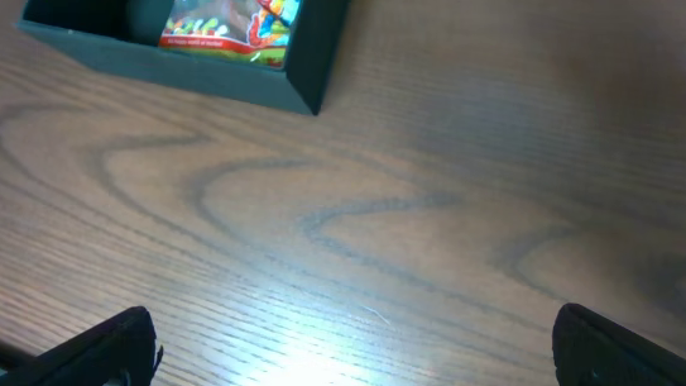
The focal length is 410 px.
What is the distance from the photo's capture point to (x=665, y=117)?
27.3 centimetres

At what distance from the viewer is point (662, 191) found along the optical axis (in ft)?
0.873

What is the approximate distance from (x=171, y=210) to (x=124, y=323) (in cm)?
25.3

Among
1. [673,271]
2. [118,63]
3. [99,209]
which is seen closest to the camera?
[673,271]

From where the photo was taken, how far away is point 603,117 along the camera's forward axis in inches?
11.00

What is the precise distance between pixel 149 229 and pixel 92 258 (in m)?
0.053

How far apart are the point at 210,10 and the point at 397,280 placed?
0.809ft

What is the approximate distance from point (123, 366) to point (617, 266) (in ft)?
0.943

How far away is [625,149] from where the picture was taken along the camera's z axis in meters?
0.274

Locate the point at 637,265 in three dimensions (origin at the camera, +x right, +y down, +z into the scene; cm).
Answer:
(19.1, 4.7, 26.2)

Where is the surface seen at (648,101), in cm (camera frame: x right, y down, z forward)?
(21.0, -6.3, 27.6)

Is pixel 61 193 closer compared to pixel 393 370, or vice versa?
pixel 393 370

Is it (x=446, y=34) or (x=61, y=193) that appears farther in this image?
(x=61, y=193)

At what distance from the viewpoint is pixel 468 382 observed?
0.883 feet

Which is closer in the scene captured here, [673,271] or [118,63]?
[673,271]

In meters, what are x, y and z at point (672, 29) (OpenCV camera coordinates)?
(0.231, -0.114, 0.280)

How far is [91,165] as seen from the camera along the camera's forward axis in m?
0.340

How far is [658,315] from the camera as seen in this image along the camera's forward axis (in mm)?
256

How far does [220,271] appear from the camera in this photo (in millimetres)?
308

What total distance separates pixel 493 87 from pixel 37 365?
11.68 inches

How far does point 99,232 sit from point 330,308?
197mm

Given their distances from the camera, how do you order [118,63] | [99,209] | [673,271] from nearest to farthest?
[673,271] → [118,63] → [99,209]

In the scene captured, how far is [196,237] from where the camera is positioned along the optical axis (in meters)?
0.316
